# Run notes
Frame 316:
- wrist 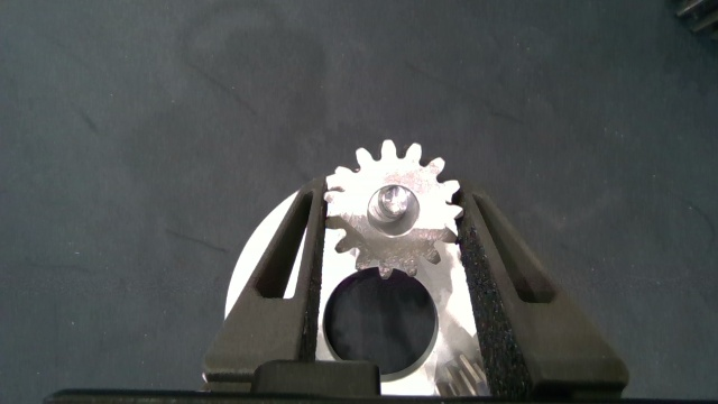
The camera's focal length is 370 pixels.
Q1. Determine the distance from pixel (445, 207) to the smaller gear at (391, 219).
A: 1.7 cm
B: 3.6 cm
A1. A

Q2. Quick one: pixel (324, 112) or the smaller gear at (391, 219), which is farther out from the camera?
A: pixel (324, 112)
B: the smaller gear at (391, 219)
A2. A

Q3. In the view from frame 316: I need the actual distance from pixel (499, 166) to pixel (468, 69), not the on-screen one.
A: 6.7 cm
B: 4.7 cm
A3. B

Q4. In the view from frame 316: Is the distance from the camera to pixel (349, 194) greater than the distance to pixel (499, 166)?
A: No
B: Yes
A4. A

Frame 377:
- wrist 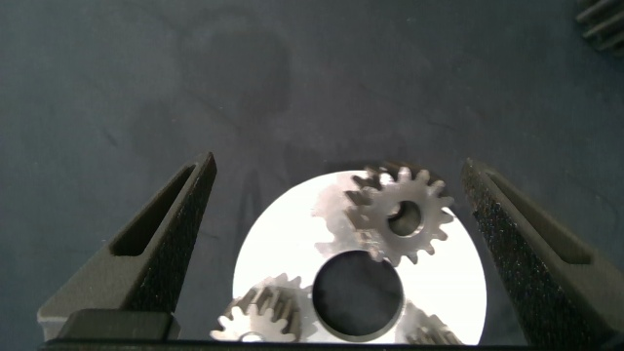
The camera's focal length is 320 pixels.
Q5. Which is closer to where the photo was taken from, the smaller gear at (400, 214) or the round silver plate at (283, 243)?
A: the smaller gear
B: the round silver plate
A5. A

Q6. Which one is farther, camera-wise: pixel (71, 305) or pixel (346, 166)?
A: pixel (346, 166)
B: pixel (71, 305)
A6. A

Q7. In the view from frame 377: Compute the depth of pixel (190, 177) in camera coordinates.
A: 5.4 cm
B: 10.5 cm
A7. B

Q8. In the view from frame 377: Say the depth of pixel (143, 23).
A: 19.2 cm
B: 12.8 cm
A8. A

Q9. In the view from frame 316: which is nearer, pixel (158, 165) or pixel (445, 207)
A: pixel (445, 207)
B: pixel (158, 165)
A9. A

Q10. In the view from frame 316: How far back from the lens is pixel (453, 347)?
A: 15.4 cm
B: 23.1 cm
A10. A

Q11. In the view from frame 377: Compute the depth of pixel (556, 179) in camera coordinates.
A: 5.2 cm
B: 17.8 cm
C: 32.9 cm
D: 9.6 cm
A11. B

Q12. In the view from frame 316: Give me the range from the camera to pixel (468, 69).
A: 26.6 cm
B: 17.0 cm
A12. B

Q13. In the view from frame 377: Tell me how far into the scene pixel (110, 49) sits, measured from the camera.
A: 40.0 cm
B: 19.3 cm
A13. B

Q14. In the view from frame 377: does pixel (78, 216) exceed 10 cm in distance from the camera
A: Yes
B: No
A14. A

